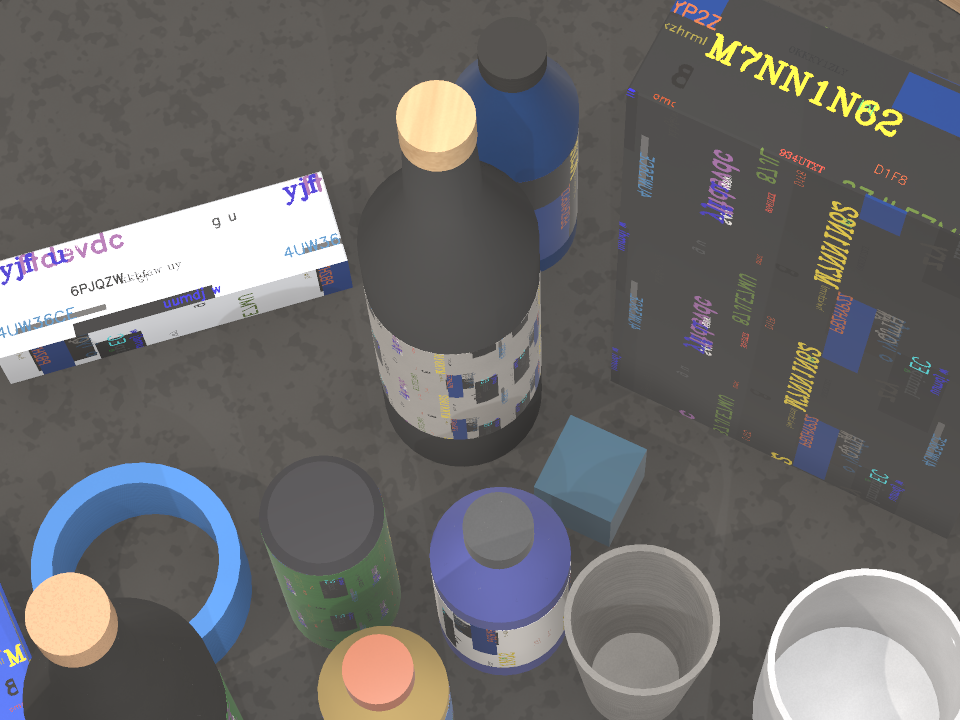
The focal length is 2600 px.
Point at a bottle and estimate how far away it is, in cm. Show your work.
Pixel: (384, 678)
Edge pixels: (321, 673), (445, 673)
Size in pixels = 445 − 321 = 124 px
True size ≈ 5.3 cm
Distance from the camera = focal length × true size ÷ size in pixels = 2600 × 5.3 ÷ 124 = 111.1 cm
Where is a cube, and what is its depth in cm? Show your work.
Pixel: (591, 479)
Edge pixels: (548, 459), (631, 500)
Size in pixels = √((631 − 548)² + (500 − 459)²) = 93 px
True size ≈ 4.4 cm
Distance from the camera = focal length × true size ÷ size in pixels = 2600 × 4.4 ÷ 93 = 123.0 cm
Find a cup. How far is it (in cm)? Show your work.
Pixel: (640, 630)
Edge pixels: (565, 632), (718, 632)
Size in pixels = 718 − 565 = 153 px
True size ≈ 6.5 cm
Distance from the camera = focal length × true size ÷ size in pixels = 2600 × 6.5 ÷ 153 = 110.5 cm
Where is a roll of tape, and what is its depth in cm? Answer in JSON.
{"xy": [146, 497], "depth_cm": 121.2}
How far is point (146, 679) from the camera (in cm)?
97.1
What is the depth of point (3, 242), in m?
1.289
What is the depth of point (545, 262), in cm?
126.7
